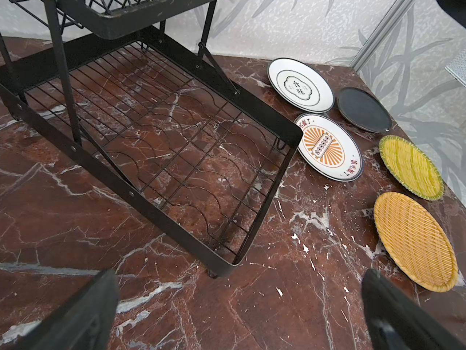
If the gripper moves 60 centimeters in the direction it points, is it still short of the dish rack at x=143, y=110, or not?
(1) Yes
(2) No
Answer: 2
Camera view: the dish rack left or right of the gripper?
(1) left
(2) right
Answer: 1
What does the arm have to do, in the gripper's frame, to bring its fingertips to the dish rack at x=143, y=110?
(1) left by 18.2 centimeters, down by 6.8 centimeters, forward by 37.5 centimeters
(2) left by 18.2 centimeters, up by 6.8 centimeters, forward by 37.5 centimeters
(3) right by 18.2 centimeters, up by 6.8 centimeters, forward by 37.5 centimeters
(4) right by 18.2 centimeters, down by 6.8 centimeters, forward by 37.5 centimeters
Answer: 1
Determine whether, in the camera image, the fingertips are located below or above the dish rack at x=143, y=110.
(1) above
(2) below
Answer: 2
